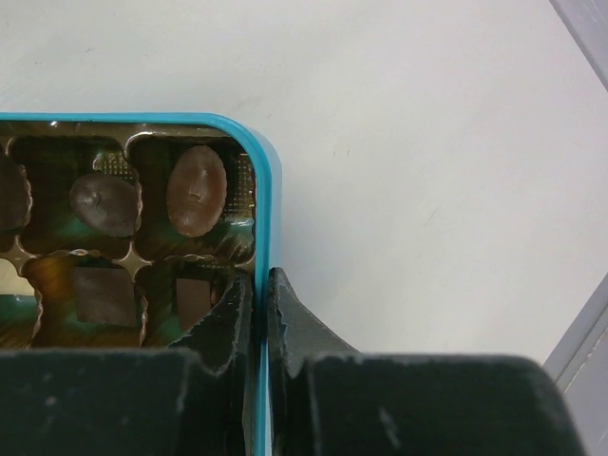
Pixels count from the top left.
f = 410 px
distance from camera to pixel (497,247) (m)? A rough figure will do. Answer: roughly 0.36 m
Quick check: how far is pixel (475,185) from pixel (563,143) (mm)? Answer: roughly 113 mm
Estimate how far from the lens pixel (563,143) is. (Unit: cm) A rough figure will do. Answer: roughly 40 cm
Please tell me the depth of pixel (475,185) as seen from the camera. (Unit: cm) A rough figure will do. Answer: roughly 36 cm
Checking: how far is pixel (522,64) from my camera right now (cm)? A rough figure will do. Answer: roughly 39 cm
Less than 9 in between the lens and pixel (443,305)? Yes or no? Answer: no
